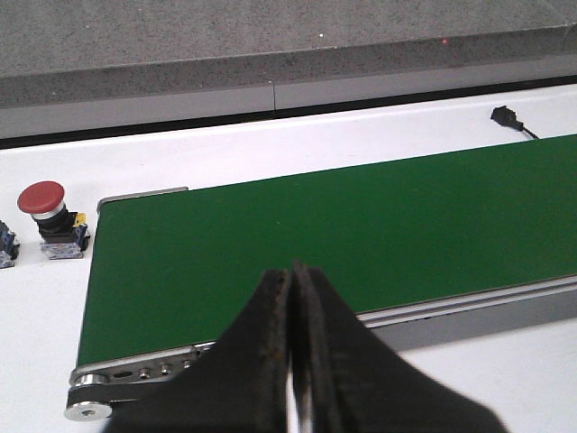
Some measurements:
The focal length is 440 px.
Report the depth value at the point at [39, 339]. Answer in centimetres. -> Roughly 37.7 cm from the viewpoint.
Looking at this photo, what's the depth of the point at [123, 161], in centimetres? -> Roughly 53.5 cm.
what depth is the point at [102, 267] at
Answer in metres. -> Around 0.346 m.
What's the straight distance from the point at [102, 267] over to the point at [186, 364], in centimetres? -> Roughly 10.8 cm in a straight line.
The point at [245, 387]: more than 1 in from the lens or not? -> Yes
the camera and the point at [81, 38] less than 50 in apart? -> Yes
